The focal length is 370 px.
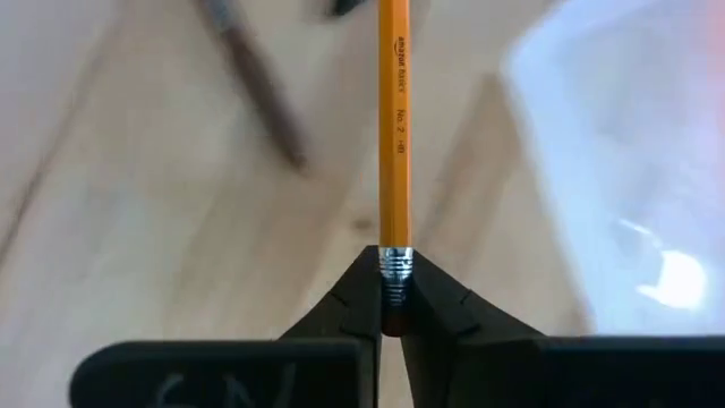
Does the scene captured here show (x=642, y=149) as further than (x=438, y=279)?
Yes

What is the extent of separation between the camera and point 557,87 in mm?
148

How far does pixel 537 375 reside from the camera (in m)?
0.038

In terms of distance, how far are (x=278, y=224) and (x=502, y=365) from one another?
0.099 meters

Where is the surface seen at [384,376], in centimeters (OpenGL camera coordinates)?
(0.9, -6.9, -14.6)

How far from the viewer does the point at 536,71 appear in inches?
5.70

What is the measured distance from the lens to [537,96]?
0.146m

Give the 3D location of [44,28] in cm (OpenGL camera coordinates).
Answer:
(-9.6, 5.3, -11.1)

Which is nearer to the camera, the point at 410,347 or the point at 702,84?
the point at 410,347

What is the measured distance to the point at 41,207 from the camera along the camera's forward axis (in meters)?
0.116

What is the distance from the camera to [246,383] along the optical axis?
3.6cm

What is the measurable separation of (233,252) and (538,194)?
0.400 feet

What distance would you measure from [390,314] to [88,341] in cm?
10.7

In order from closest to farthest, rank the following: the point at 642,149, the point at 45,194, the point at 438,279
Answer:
the point at 438,279 → the point at 45,194 → the point at 642,149

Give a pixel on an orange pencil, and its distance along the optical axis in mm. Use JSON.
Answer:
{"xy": [393, 126], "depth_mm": 84}

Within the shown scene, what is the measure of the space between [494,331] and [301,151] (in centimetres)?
9.1

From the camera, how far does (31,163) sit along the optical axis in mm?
114

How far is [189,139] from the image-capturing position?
0.402ft
